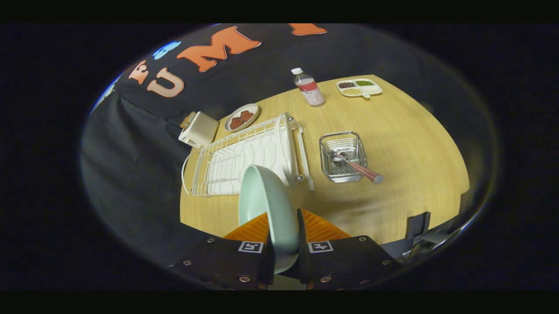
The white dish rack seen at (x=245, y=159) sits 48.2cm from the camera.
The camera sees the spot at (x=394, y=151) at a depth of 27.9cm.
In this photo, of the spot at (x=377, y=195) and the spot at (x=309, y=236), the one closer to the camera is the spot at (x=309, y=236).
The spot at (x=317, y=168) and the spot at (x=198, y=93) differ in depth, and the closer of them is the spot at (x=317, y=168).
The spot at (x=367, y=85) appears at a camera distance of 38.3cm.
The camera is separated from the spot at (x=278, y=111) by 52.3cm.
